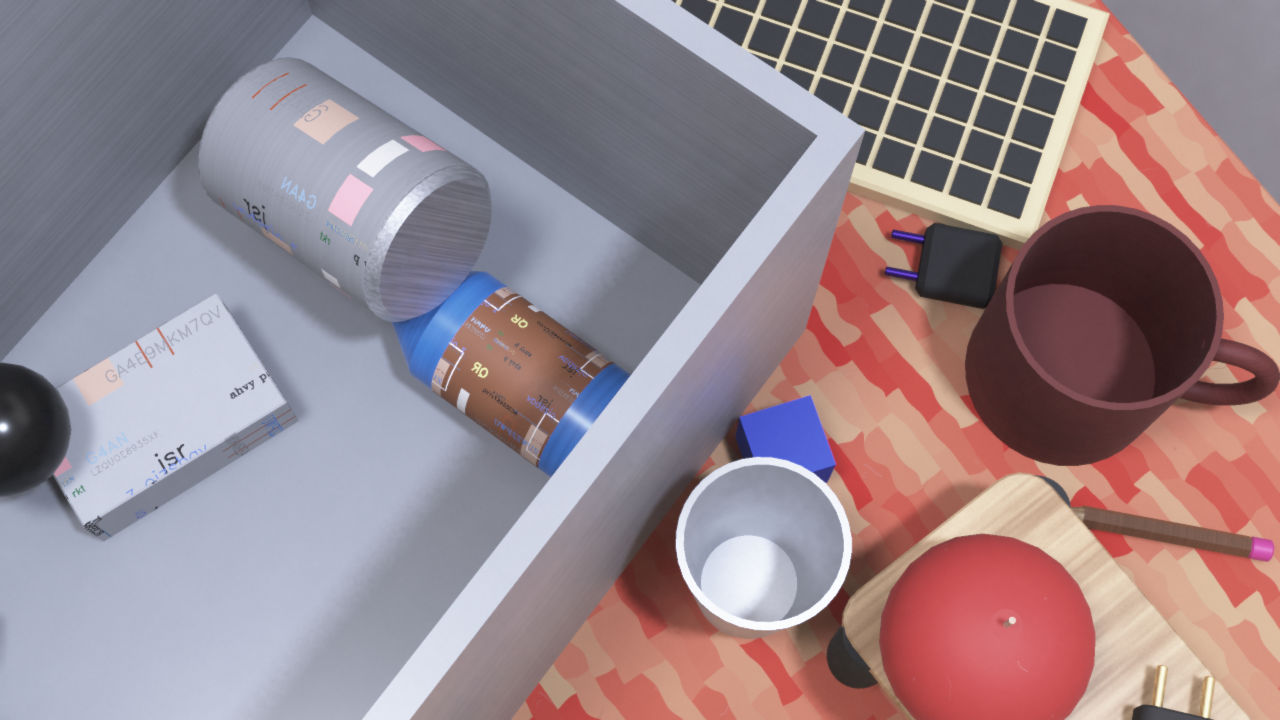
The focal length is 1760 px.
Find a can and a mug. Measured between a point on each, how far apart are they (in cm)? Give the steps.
Can: at (345, 188), depth ≈ 71.0 cm
Mug: at (1102, 337), depth ≈ 81.8 cm
Offset across the image ≈ 33.9 cm
Depth offset = 81.8 - 71.0 = 10.8 cm
Distance = √(offset across the image² + depth offset²) = √(33.9² + 10.8²) = 35.6 cm
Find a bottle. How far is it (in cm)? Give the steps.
Location: (511, 369)
Opposite edges: (463, 413), (539, 310)
Size in pixels = √((539 - 463)² + (413 - 310)²) = 128 px
Actual size ≈ 5.6 cm
Distance = focal length × actual size / size in pixels = 1760 × 5.6 / 128 = 77.0 cm
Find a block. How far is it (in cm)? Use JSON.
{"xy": [787, 436], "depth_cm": 77.3}
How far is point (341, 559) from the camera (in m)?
0.79
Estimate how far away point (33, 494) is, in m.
0.79
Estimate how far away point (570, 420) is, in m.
0.75
